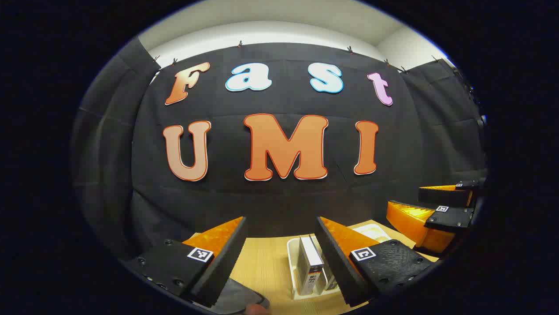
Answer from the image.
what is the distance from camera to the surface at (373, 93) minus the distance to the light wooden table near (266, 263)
21.9 centimetres
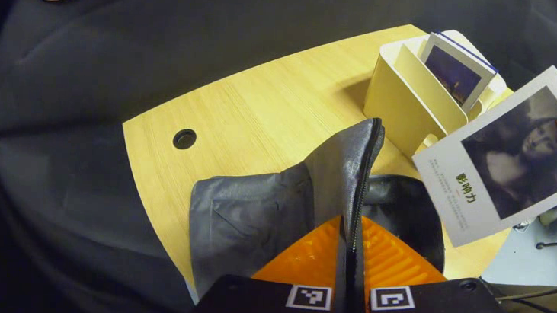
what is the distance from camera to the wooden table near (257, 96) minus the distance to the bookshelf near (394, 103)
15.6 centimetres
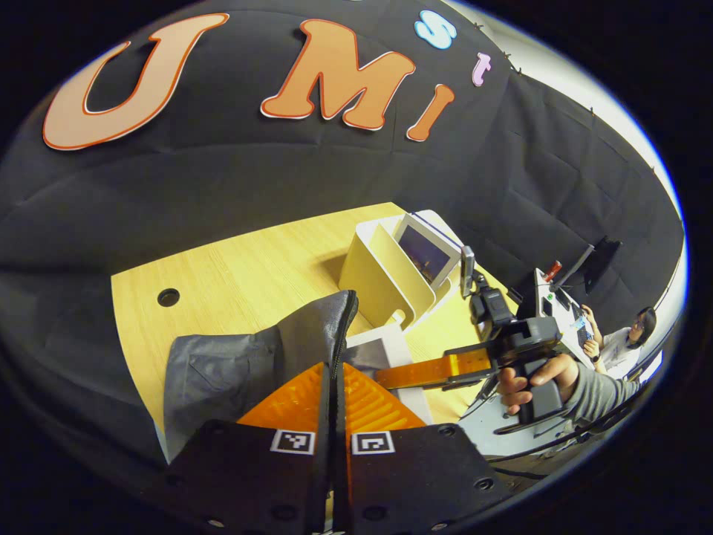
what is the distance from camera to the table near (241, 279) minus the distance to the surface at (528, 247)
-55.0 centimetres
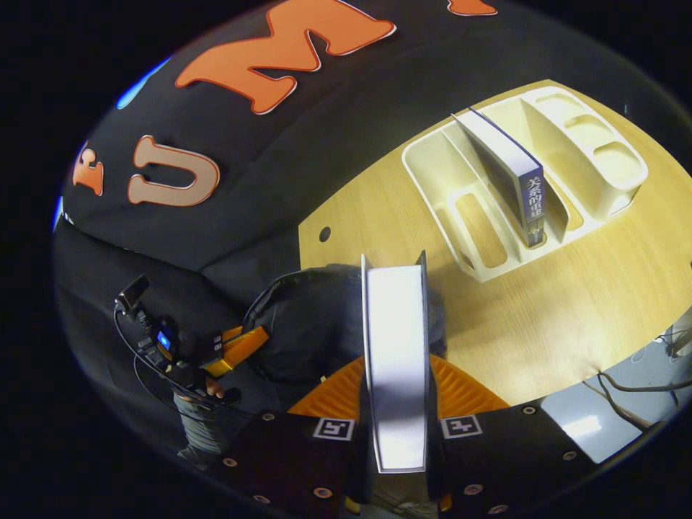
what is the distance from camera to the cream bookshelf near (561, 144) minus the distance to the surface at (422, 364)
7.7 centimetres
